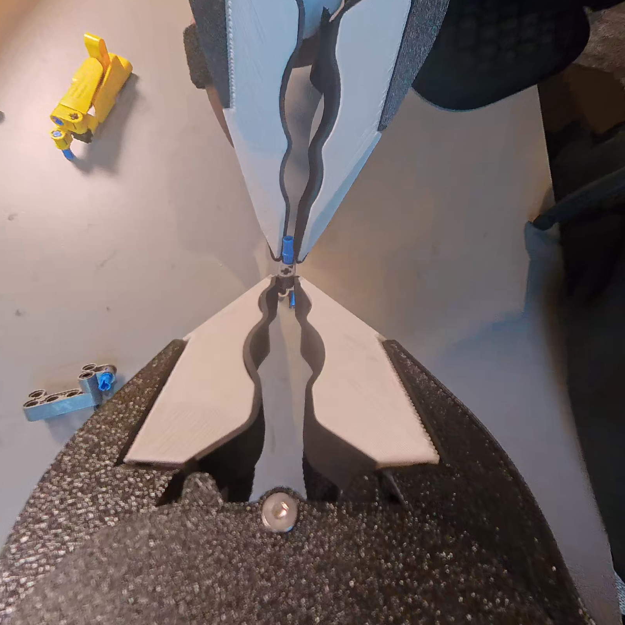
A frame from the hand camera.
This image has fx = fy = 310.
which one is more distant the counter at pixel column 117, row 243 or the grey angled beam at pixel column 70, row 393 The counter.
which one is more distant point column 180, row 352 or the small grey connector at pixel column 286, row 271 The small grey connector at pixel column 286, row 271.
which one is more distant point column 401, row 257 or point column 533, row 135 Point column 533, row 135.
which one is more distant the yellow assembly at pixel column 90, row 95 or point column 534, row 382 Point column 534, row 382.
which one is more distant point column 526, row 65 or point column 609, row 338 Point column 526, row 65.
Could you estimate how far point column 178, row 554 is from the camera? ~45mm.
